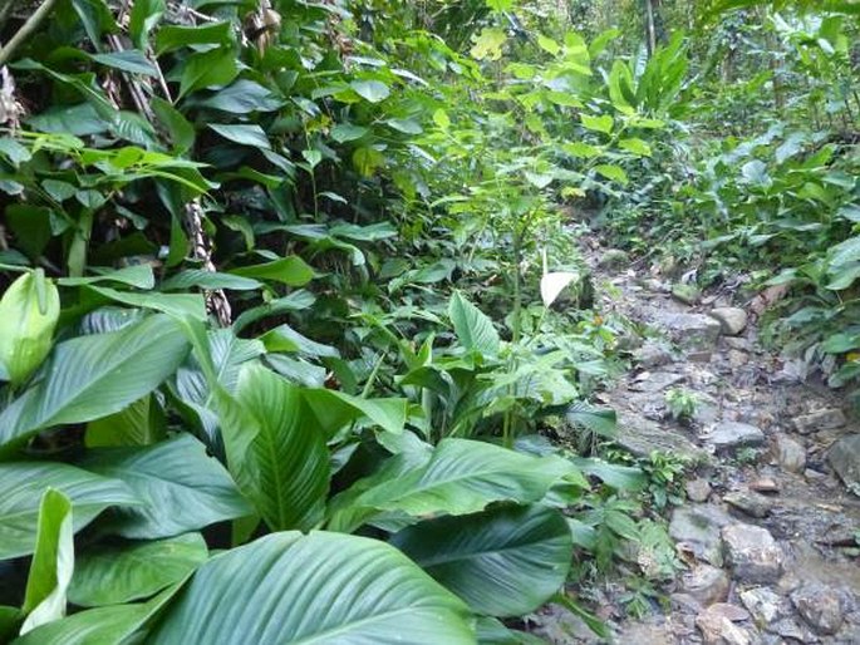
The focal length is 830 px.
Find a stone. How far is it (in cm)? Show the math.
Location: (653, 438)
Edges: (619, 427), (706, 454)
Span in the image = √((706 - 619)² + (454 - 427)²) = 91 px
Real span ≈ 24.8 cm
Depth = focal length · real span / span in the image = 830 · 24.8 / 91 = 226.2 cm
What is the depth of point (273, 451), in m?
1.292
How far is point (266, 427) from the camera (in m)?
1.284
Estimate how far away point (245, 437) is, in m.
1.280
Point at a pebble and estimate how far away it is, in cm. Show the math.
Location: (752, 554)
Edges: (726, 526), (776, 580)
Span in the image = √((776 - 726)² + (580 - 526)²) = 74 px
Real span ≈ 16.9 cm
Depth = focal length · real span / span in the image = 830 · 16.9 / 74 = 189.6 cm
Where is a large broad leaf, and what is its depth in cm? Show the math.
Location: (314, 597)
Edges: (178, 597), (465, 607)
Span in the image = √((465 - 178)² + (607 - 597)²) = 287 px
Real span ≈ 35.0 cm
Depth = focal length · real span / span in the image = 830 · 35.0 / 287 = 101.2 cm
